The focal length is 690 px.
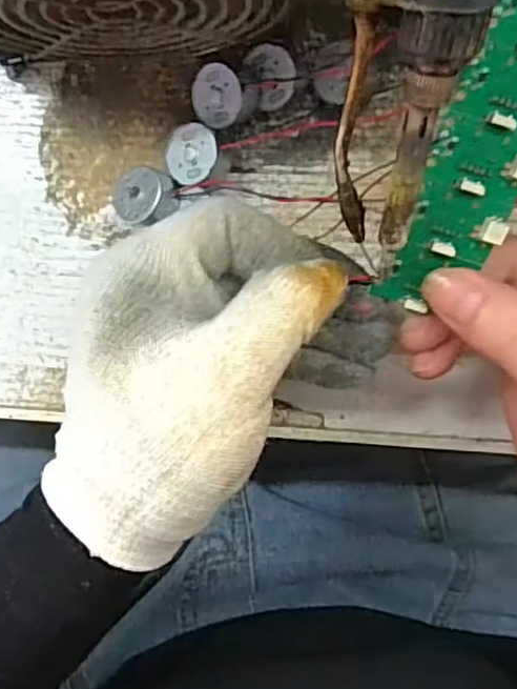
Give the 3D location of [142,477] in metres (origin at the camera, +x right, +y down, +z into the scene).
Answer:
(-0.035, 0.039, 0.200)

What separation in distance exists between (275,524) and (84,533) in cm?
21.4

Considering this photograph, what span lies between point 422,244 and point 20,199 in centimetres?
17.0

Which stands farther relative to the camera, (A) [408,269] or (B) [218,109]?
(B) [218,109]

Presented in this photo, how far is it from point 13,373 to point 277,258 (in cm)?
14.2

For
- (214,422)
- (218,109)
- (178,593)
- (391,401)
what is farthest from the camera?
(178,593)

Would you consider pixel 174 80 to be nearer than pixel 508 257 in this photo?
No

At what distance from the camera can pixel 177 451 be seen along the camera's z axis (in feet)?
0.65

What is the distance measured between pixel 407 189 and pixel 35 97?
17.3cm

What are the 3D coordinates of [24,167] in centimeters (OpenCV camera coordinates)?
(-10.1, -7.6, 28.5)

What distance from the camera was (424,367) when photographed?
23.4 cm

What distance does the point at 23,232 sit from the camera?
0.29 m

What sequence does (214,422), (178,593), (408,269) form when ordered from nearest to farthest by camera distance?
(214,422)
(408,269)
(178,593)

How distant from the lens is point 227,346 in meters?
0.20

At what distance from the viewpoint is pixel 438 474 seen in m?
0.42

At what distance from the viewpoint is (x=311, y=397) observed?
0.30 meters

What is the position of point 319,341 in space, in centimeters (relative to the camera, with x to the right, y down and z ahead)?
(2.0, -0.1, 23.9)

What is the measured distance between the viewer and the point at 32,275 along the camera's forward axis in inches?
11.44

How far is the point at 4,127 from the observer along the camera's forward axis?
0.28 m

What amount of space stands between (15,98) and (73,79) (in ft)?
0.09

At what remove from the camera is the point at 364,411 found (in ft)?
0.98

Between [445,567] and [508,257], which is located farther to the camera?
[445,567]
